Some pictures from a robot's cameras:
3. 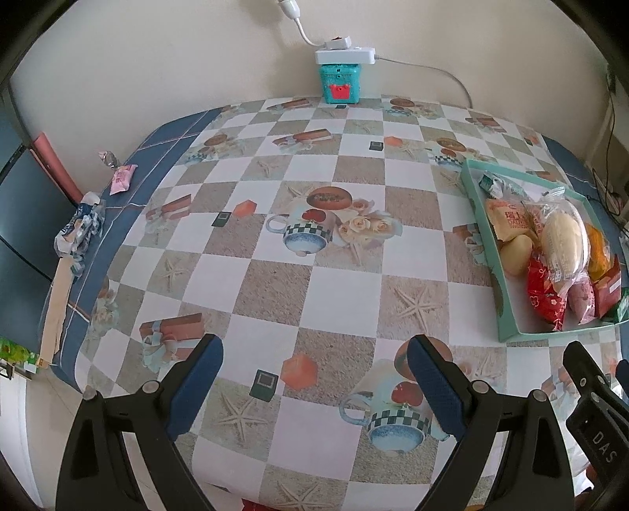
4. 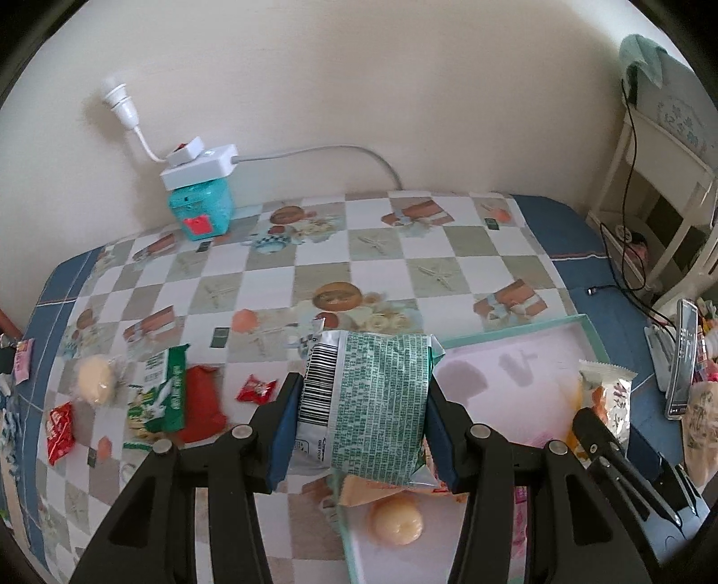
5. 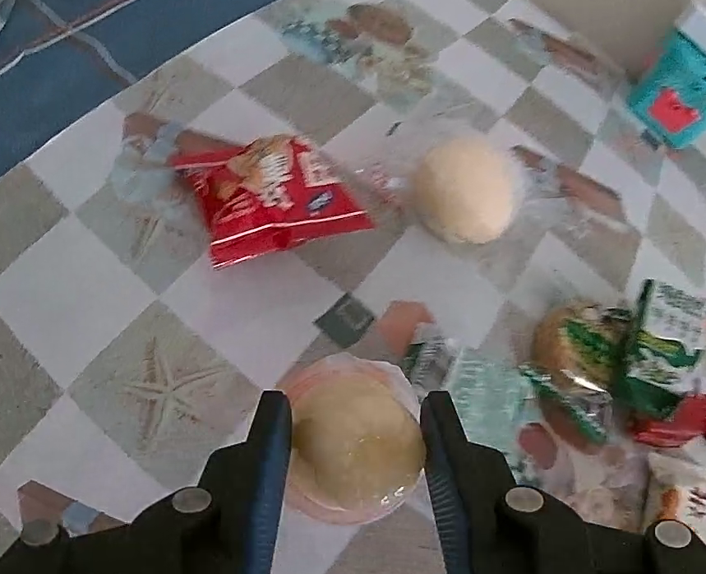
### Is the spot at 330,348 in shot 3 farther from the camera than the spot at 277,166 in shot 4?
No

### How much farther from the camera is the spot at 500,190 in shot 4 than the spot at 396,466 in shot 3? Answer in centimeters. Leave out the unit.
29.2

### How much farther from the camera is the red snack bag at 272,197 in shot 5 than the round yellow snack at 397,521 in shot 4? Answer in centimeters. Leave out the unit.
6.9

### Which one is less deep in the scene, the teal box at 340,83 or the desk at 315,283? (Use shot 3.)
desk

